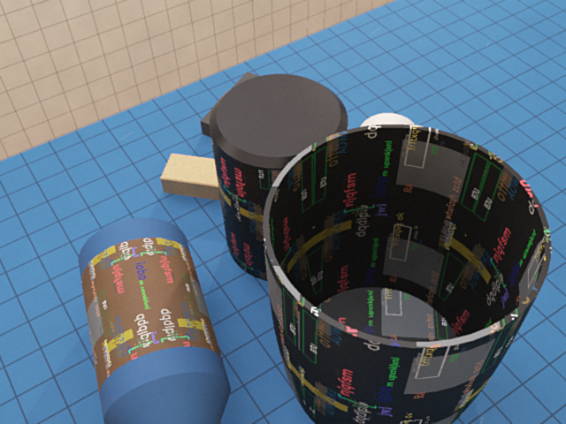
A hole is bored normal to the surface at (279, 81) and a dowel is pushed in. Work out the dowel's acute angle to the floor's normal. 0 degrees
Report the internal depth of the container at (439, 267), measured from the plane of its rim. 13 cm
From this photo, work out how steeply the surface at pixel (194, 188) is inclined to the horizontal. 90 degrees
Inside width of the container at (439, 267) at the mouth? 11 cm
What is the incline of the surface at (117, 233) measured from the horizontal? 8 degrees
